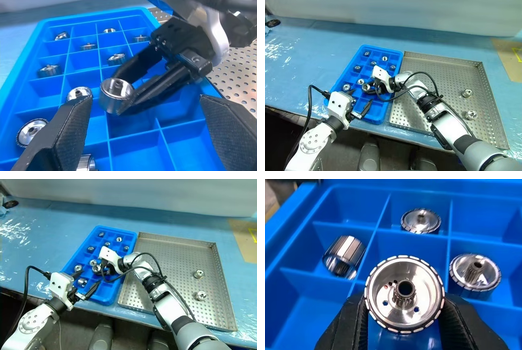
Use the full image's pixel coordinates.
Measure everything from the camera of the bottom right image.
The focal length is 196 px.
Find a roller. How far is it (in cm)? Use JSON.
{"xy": [404, 294], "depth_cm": 9.5}
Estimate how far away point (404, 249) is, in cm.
15.8
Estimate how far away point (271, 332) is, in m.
0.130
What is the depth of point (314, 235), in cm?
16.5
